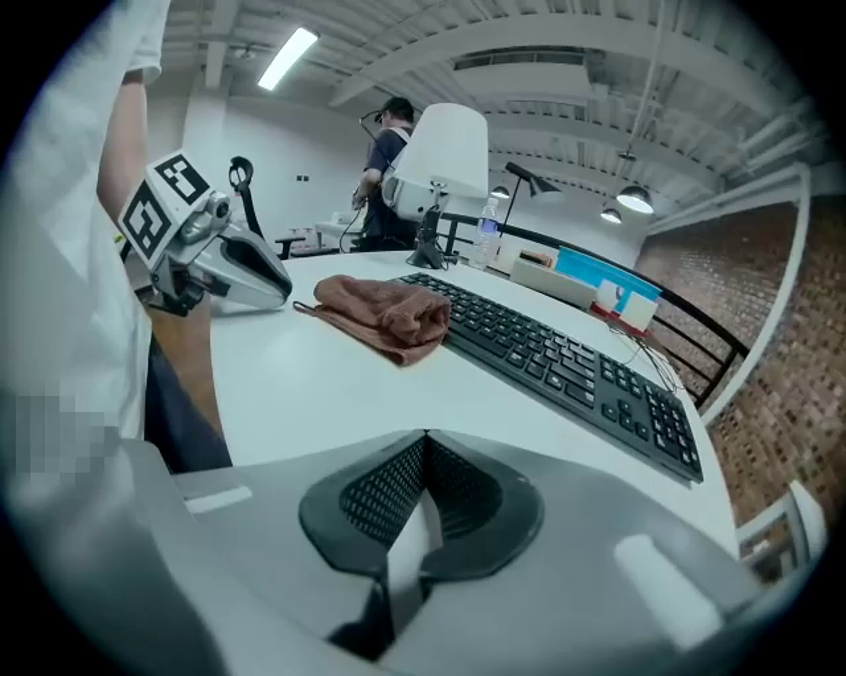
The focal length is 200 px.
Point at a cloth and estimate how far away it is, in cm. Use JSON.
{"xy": [403, 320], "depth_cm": 16.9}
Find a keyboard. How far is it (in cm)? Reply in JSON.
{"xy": [588, 386], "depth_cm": 14.8}
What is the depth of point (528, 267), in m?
0.492
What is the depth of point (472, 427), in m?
0.122
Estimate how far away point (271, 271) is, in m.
0.191
